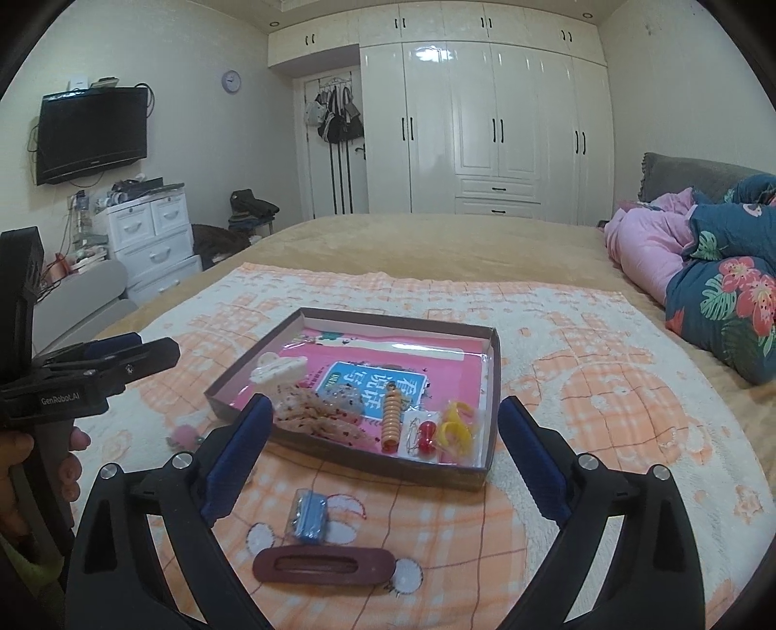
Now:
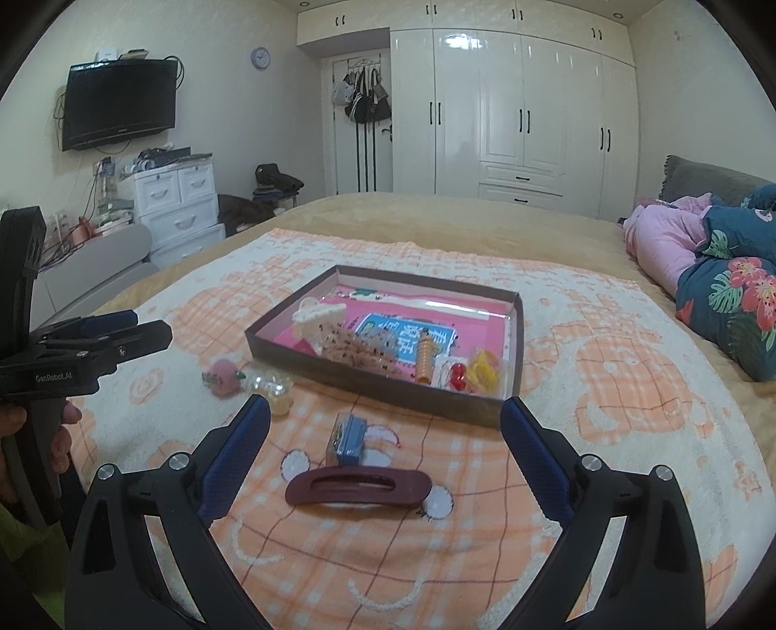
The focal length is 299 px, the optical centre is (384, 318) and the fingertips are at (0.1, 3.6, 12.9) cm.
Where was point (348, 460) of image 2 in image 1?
[308, 541]
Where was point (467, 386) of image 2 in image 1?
[436, 450]
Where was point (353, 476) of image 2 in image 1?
[315, 556]
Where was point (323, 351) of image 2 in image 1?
[278, 420]
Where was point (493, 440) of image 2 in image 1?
[468, 504]
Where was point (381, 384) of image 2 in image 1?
[344, 451]
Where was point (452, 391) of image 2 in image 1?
[419, 459]
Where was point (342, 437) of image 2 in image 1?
[301, 517]
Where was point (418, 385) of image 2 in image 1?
[381, 455]
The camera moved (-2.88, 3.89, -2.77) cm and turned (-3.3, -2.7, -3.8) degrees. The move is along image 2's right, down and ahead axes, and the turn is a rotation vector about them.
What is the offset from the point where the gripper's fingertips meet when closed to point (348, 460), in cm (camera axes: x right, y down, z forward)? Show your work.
Same point in image 1: (308, 541)
Lens distortion: too large to triangulate
Depth by eye ≈ 19.9 cm
Right of the camera ≈ -2.7 cm
Down from the camera ≈ 10.3 cm
From the fingertips = (right, down, depth) - fingertips = (-2.7, 10.3, 19.9) - (0.1, 3.6, 12.9) = (-2.8, 6.7, 7.0) cm
Would closing now pinch that exact spot? no
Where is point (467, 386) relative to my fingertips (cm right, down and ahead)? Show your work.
Same point in image 1: (436, 450)
Lens distortion: too large to triangulate
Depth by eye ≈ 27.6 cm
Right of the camera ≈ 8.0 cm
Down from the camera ≈ 6.5 cm
From the fingertips = (right, down, depth) - fingertips = (8.0, 6.5, 27.6) - (0.1, 3.6, 12.9) = (7.9, 2.9, 14.7) cm
Would closing now pinch that exact spot? no
